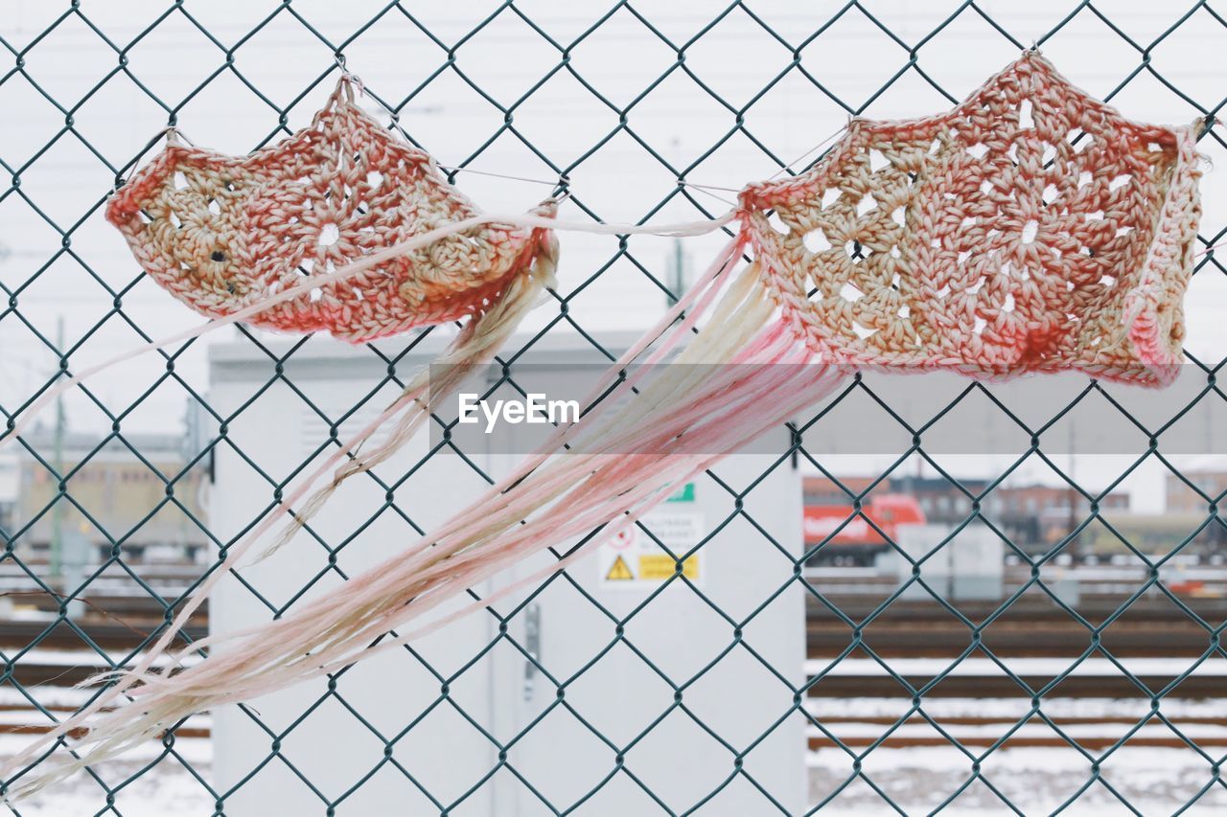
the spot at pixel column 831, row 271 vs the warning sticker @ column 649, row 555 nearer - The spot at pixel column 831, row 271.
range to the spot at pixel column 955, row 183 - 206 cm.
depth reading for the spot at pixel column 868, row 292 - 206 cm.
the spot at pixel column 627, row 678 z distance from camera - 385 cm.
distance between the warning sticker @ column 649, row 555 and the spot at pixel column 831, row 271 - 189 cm.
distance from the spot at pixel column 627, row 678 to the spot at pixel column 868, row 292 - 202 cm.
